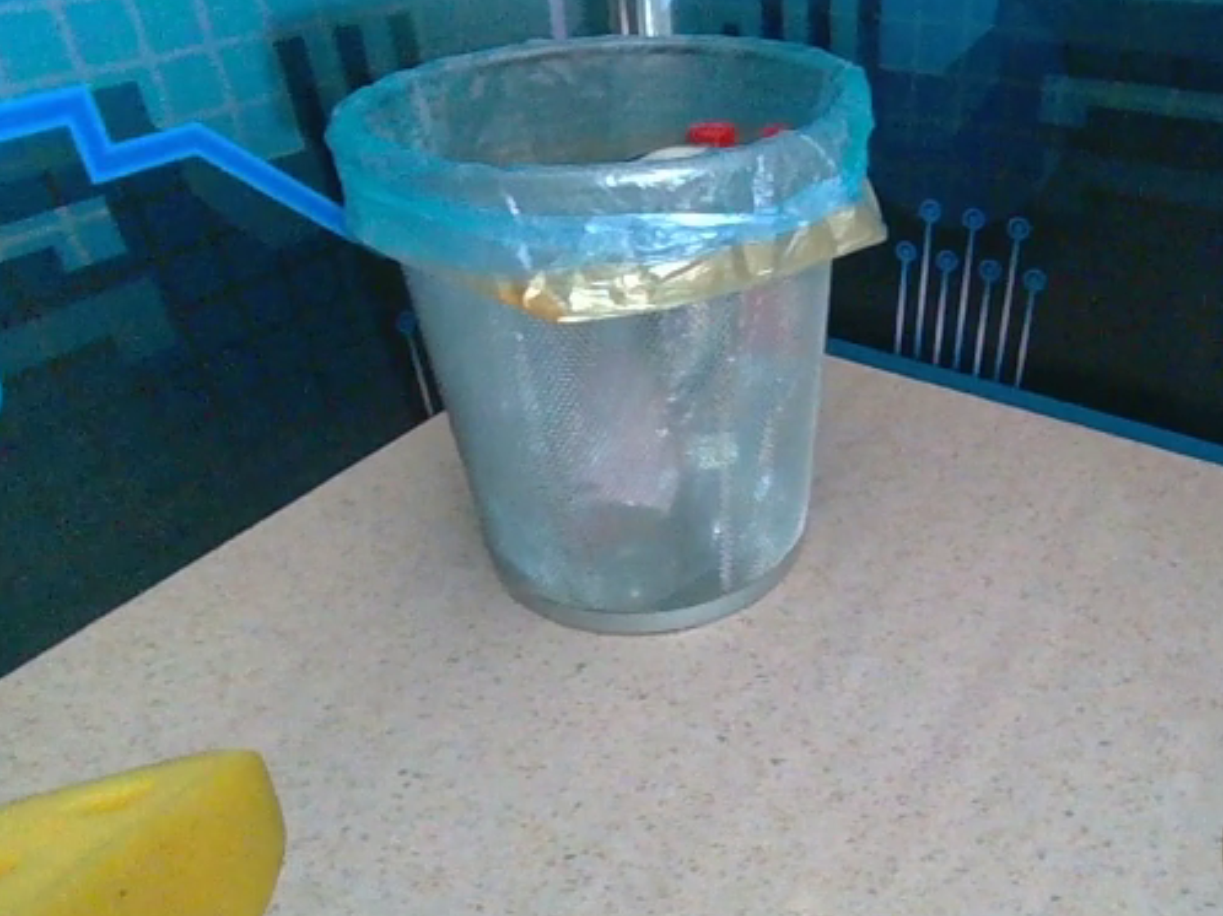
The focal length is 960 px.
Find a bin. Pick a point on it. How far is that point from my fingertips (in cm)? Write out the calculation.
Where the fingertips would meet: pixel (747, 811), depth ≈ 9.3 cm
Bin: pixel (622, 300), depth ≈ 42.1 cm
Ahead = object depth - fingertip depth = 42.1 - 9.3 = 32.8 cm
Right of the fingertips ≈ -5.0 cm
Down from the fingertips ≈ -10.4 cm
Distance = √(ahead² + right² + down²) = √(32.8² + (-5.0)² + (-10.4)²) = 34.8 cm
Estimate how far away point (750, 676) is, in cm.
53.7
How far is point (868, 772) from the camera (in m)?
0.481
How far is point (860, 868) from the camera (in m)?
0.438
